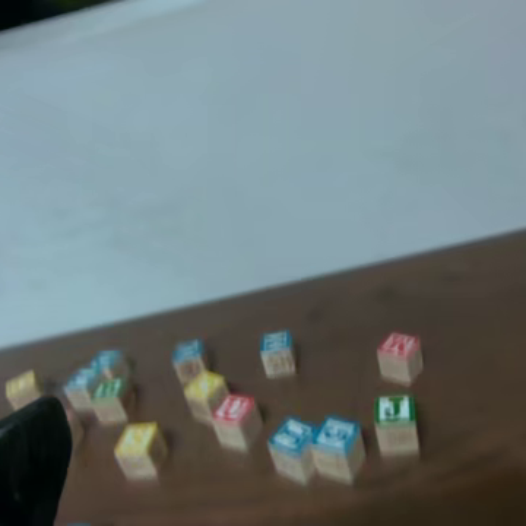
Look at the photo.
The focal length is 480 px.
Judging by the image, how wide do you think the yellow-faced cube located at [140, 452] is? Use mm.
about 41 mm
